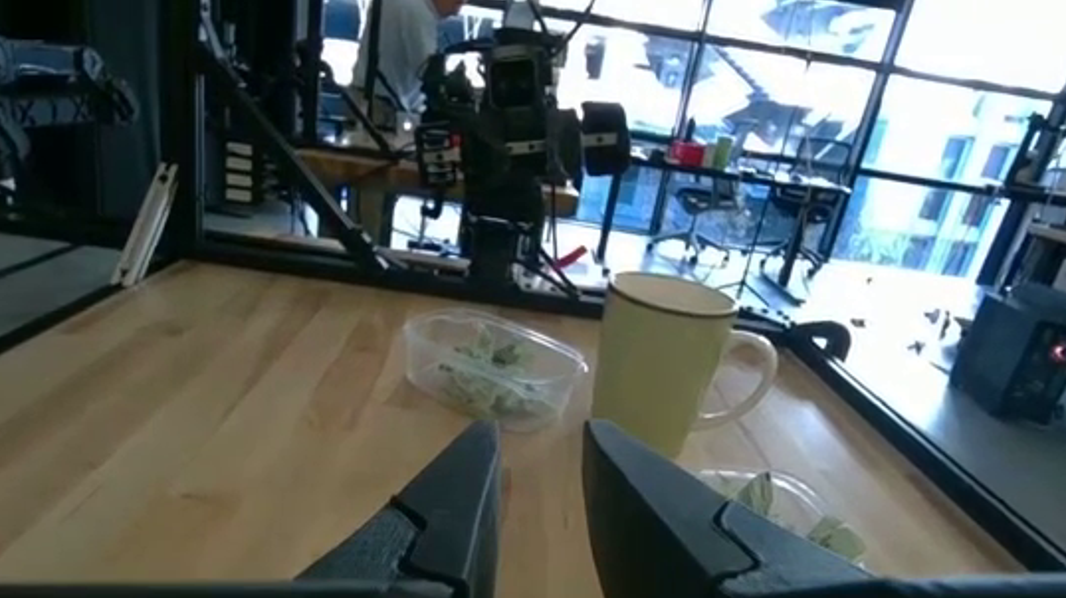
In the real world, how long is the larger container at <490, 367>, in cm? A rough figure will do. 14 cm
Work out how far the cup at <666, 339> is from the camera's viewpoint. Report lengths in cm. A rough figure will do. 43 cm
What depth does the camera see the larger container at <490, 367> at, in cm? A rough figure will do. 49 cm
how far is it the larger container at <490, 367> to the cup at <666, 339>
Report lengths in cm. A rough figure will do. 13 cm
